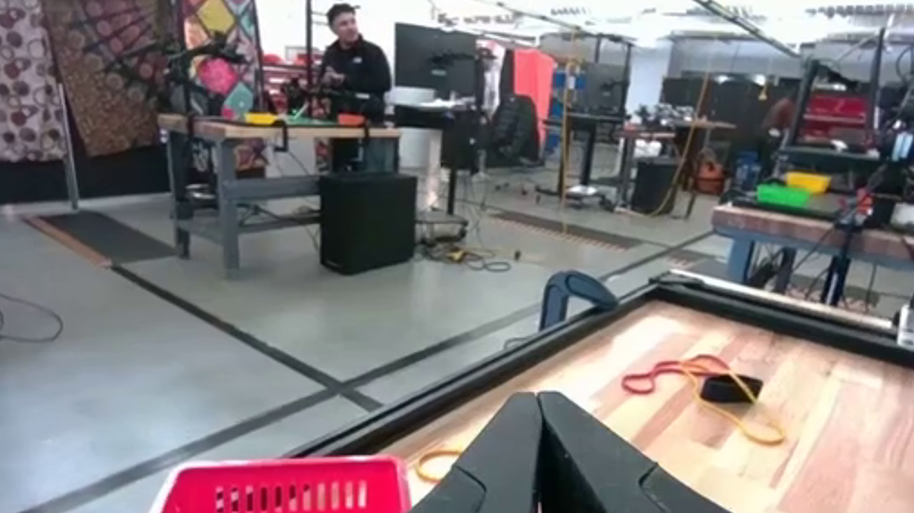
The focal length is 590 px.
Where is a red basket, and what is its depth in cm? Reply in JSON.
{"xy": [293, 497], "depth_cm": 29.2}
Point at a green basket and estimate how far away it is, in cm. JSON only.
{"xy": [779, 195], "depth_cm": 180.5}
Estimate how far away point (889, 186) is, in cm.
143.9
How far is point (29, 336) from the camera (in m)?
2.469
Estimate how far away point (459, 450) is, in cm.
41.7
